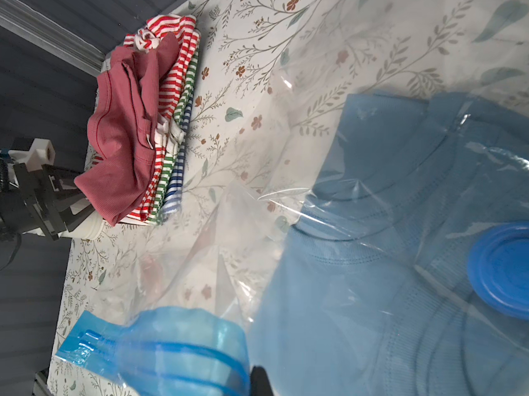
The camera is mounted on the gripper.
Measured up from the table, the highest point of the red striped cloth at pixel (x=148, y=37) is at 58mm.
